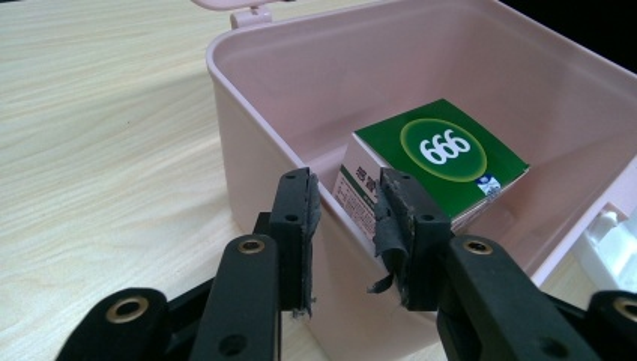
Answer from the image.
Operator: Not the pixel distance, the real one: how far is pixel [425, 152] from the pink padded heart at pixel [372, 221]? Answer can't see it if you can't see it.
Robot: can't see it
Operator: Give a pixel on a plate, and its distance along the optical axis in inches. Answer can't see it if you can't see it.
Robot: can't see it
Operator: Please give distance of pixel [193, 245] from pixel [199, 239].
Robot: About 0.2 inches
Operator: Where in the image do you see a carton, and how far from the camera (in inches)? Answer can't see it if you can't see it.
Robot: [443, 151], 7.6 inches
